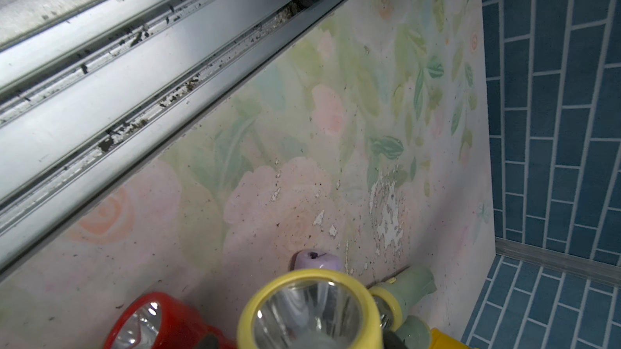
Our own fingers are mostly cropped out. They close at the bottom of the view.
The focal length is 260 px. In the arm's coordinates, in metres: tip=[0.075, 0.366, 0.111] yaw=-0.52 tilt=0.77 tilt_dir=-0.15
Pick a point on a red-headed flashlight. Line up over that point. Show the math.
Red-headed flashlight: at (144, 335)
Going straight down, the gripper lands at: (188, 251)
Offset right in the picture ~ -0.034 m
Offset up in the picture ~ -0.023 m
Picture right, in the arm's axes = (cos(yaw), sin(yaw)) = (cos(-0.52), sin(-0.52)) = (0.868, -0.497)
Picture up, in the arm's axes = (-sin(yaw), cos(yaw)) = (0.497, 0.868)
Move = offset right * picture right + offset up * picture up = -0.034 * (0.868, -0.497) + (-0.023) * (0.497, 0.868) = (-0.041, -0.003) m
Goal = tip + move = (0.075, 0.366) + (-0.041, -0.003) = (0.034, 0.363) m
Length of the move = sqrt((-0.041)**2 + (-0.003)**2) = 0.041 m
Lined up before the move (within 0.02 m)? 0.041 >= 0.02, so no
